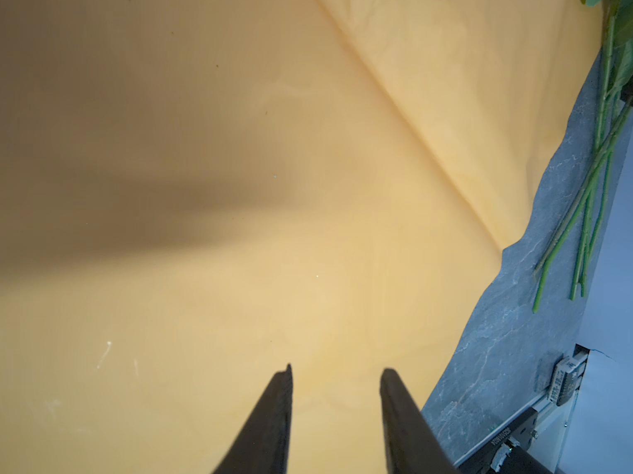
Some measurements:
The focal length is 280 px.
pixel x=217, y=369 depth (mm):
156
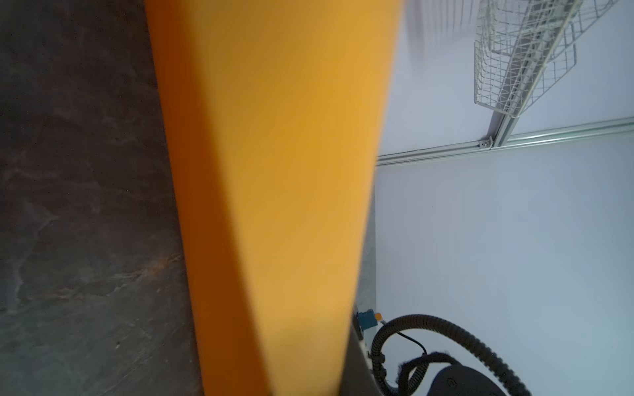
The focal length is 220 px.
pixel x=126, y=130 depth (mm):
151
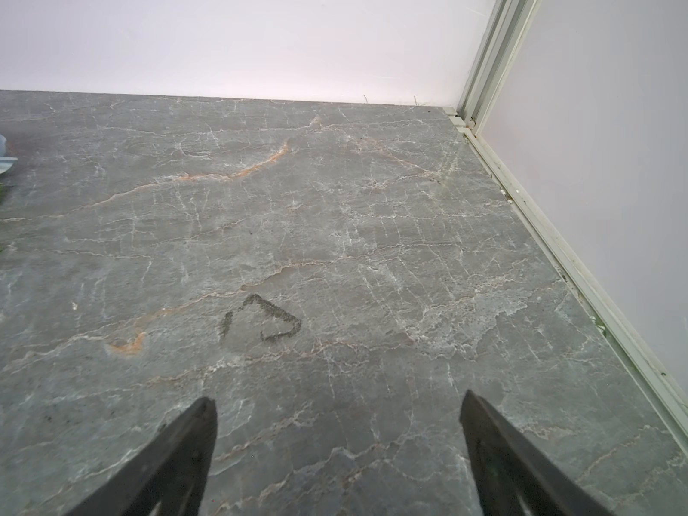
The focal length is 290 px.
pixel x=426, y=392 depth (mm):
170
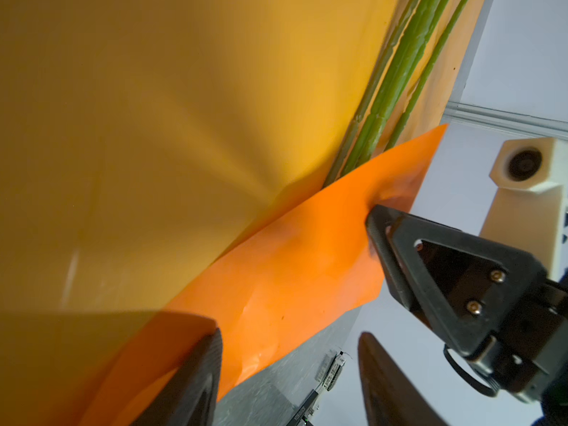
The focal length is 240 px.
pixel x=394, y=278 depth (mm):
162
